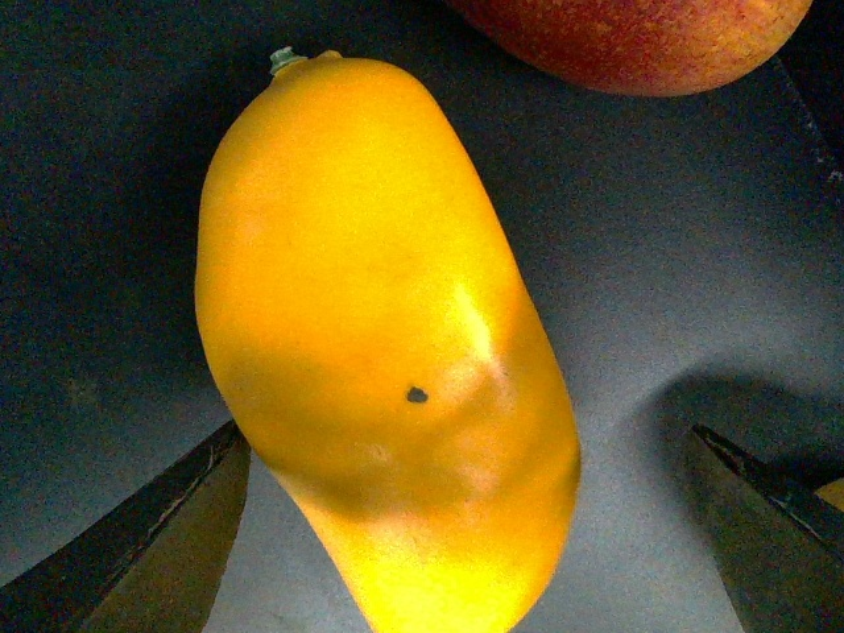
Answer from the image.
camera-to-reddish fruit at pixel 633,34 distance	3 in
sideways alignment to the reddish fruit at pixel 633,34	right: 1 in
